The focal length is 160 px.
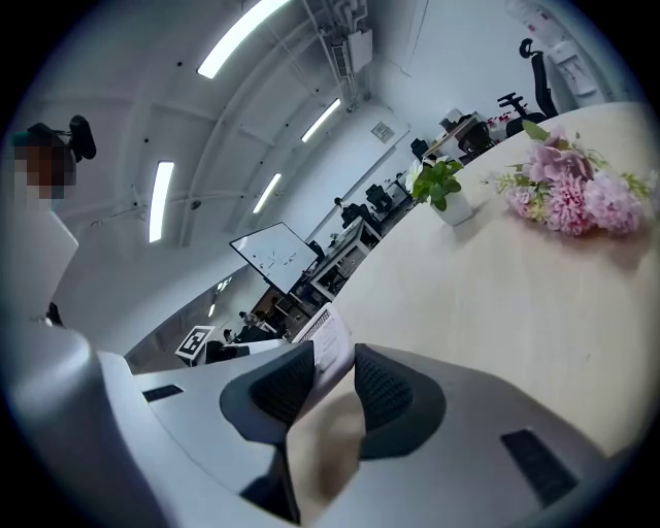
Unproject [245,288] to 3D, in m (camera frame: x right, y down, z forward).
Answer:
(-3.527, 0.893, 5.785)

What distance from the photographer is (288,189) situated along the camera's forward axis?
4.939 m

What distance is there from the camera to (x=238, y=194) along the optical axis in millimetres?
3570

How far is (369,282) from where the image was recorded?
46.3 centimetres

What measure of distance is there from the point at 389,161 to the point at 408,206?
1.777 meters

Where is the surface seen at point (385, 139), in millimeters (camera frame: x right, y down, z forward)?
(1615, -3937, 3927)

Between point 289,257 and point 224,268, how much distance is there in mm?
2772

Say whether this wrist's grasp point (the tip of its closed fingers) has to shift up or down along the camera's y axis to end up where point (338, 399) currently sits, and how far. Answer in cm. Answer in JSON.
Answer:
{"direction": "down", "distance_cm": 15.8}

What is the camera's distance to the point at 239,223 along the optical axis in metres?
4.491

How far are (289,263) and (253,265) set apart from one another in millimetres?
577

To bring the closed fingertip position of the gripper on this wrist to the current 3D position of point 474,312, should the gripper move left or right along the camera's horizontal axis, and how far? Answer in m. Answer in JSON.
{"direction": "right", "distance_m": 0.169}

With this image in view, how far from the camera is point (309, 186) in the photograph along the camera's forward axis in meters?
4.805

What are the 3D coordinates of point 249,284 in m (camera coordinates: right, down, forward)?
(-3.326, 0.710, 5.698)

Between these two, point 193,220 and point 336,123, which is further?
point 336,123

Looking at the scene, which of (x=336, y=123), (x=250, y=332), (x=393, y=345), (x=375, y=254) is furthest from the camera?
(x=336, y=123)

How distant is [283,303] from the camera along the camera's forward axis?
655.6 cm

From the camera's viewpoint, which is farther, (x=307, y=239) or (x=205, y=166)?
(x=307, y=239)

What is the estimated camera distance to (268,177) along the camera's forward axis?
13.239ft

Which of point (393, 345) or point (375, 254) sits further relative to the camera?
point (375, 254)

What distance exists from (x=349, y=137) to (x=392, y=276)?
550.5cm

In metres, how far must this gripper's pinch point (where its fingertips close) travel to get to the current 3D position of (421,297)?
0.200

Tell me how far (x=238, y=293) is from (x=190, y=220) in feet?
12.754

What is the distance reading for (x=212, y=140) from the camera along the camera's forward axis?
1.851m

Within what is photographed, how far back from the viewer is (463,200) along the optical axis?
0.743ft

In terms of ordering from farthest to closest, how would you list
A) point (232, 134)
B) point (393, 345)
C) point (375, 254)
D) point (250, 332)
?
point (250, 332), point (232, 134), point (375, 254), point (393, 345)

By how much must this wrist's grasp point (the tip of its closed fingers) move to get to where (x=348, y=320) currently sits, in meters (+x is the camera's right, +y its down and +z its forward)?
(0.046, 0.089, 0.290)

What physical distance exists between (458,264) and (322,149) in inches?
220.07
